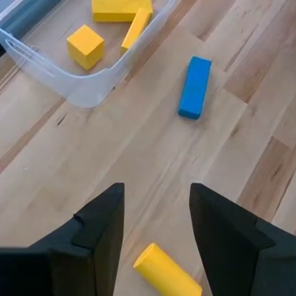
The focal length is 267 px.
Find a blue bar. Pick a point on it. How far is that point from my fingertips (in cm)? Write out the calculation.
Where the fingertips would meet: pixel (162, 197), depth ≈ 11.0 cm
Blue bar: pixel (194, 86), depth ≈ 31.0 cm
Ahead = object depth − fingertip depth = 31.0 − 11.0 = 20.0 cm
Right of the fingertips ≈ 5.6 cm
Down from the fingertips ≈ -9.3 cm
Straight-line distance = √(ahead² + right² + down²) = √(20.0² + 5.6² + (-9.3)²) = 22.8 cm
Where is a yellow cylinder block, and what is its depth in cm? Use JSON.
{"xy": [164, 271], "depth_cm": 23.8}
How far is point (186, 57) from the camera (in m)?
0.338
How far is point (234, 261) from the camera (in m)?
0.071
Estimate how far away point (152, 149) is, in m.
0.298
